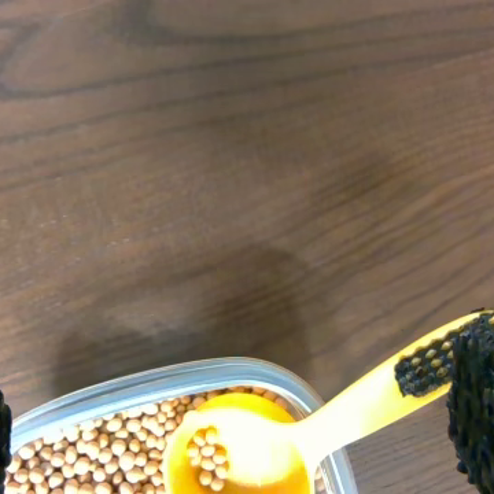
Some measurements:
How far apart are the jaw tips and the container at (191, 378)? Around 9.2 centimeters, I'd say.
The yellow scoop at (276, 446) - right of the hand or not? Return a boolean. True
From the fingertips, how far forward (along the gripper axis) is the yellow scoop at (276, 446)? 5.7 centimeters along the approach axis.
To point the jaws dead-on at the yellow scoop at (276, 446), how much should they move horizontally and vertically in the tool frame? The gripper should go 2.5 centimeters right and 7.7 centimeters down.
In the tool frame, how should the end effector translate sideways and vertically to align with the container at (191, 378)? The in-plane displacement from the gripper axis to the container at (191, 378) amounts to 0.9 centimeters left and 5.5 centimeters down.
